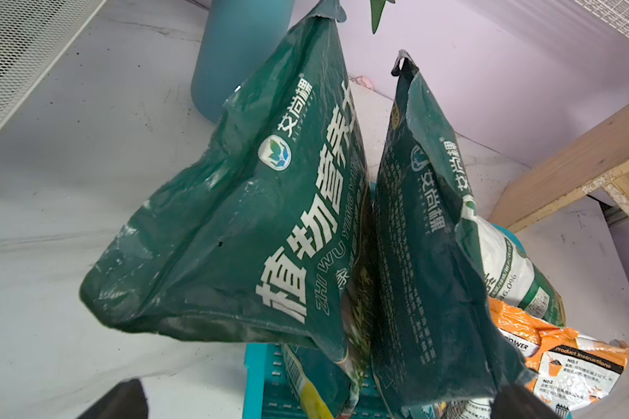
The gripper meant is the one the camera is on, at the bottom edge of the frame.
**Question:** The tall dark green fertilizer bag located at (234, 260) — left of the gripper or not?
**Answer:** Yes

